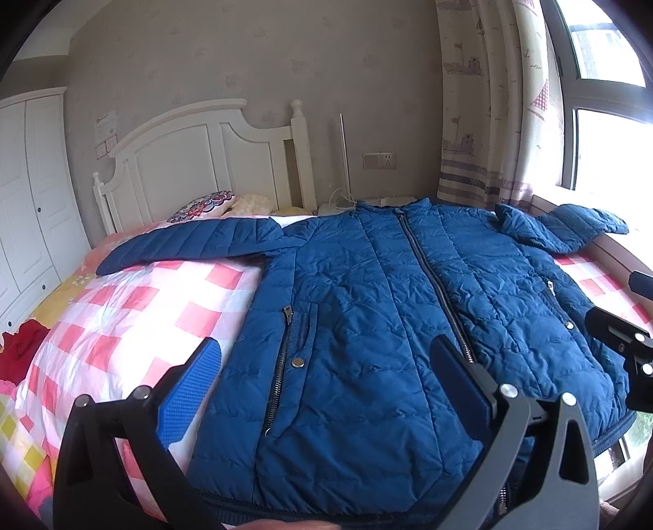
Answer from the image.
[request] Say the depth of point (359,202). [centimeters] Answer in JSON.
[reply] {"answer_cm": 62.6}
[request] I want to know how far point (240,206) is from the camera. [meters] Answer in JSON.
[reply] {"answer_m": 1.063}
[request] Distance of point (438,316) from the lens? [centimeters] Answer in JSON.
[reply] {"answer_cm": 26.0}
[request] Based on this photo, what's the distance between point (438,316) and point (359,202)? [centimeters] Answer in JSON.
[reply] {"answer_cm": 43.0}
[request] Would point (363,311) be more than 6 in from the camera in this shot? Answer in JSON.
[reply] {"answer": true}
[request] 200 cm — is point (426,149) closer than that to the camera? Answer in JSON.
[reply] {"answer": true}
